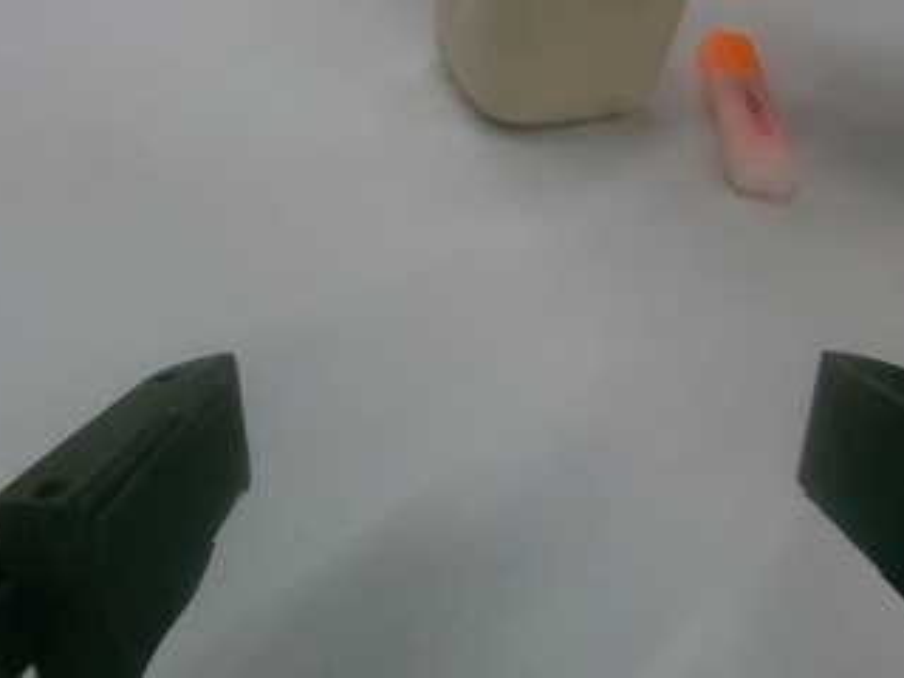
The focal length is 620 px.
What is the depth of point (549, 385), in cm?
16.7
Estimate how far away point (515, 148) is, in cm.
23.9
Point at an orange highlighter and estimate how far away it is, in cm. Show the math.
Location: (755, 148)
Edge pixels: (715, 122), (776, 107)
Size in pixels = √((776 - 715)² + (122 - 107)²) = 63 px
Actual size ≈ 2.5 cm
Depth = focal length × actual size / size in pixels = 620 × 2.5 / 63 = 24.6 cm
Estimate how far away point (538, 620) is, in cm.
12.8
